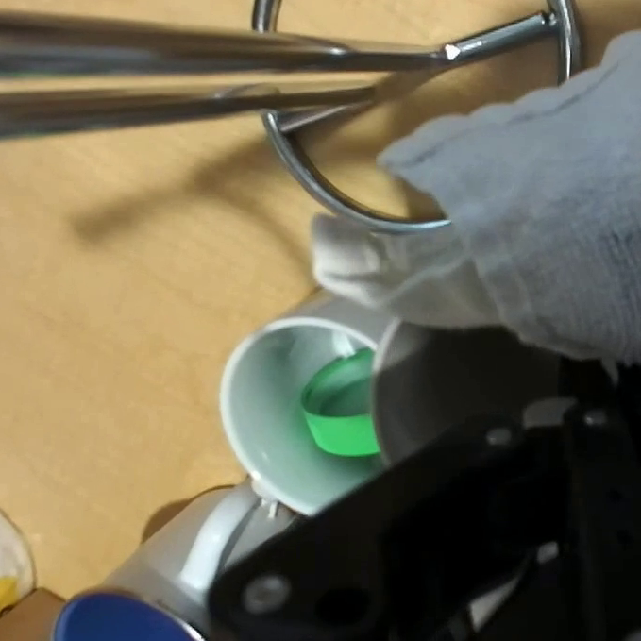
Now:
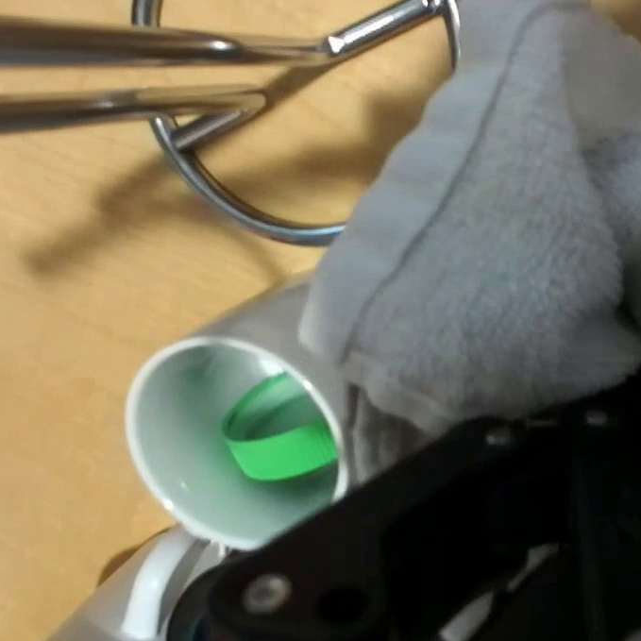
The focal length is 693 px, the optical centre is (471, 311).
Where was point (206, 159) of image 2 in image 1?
[306, 143]
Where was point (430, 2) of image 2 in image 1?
[547, 22]
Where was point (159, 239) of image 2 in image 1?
[248, 214]
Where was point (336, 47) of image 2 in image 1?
[451, 55]
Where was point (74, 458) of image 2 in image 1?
[137, 410]
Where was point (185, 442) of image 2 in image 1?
[268, 412]
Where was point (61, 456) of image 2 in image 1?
[125, 407]
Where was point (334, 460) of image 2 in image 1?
hidden
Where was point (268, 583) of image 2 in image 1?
on the gripper
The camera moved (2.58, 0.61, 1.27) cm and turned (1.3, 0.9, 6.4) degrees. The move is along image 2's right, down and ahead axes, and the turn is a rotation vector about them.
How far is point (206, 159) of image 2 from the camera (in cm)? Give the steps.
In image 1: (306, 143)
Lens distortion: small
Without the rotation = (306, 143) rotated by (-1.3, -0.9, -6.4) degrees = (278, 179)
Disparity in x = 278 − 206 = 72 px
Pixels from centre = 278 − 471 = -193 px
Depth = (focal length × move right − pixels from centre × move ahead) / disparity = (693 × 2.58 − (-193) × 1.27) / 72 = (1787.94 − (-245.11)) / 72 = 2033.05 / 72 = 28.2 cm
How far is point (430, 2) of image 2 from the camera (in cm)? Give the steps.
In image 1: (547, 22)
Lens distortion: small
Without the rotation = (547, 22) rotated by (-1.3, -0.9, -6.4) degrees = (504, 35)
Disparity in x = 504 − 430 = 74 px
Pixels from centre = 504 − 471 = 33 px
Depth = (focal length × move right − pixels from centre × move ahead) / disparity = (693 × 2.58 − 33 × 1.27) / 74 = (1787.94 − 41.91) / 74 = 1746.03 / 74 = 23.6 cm
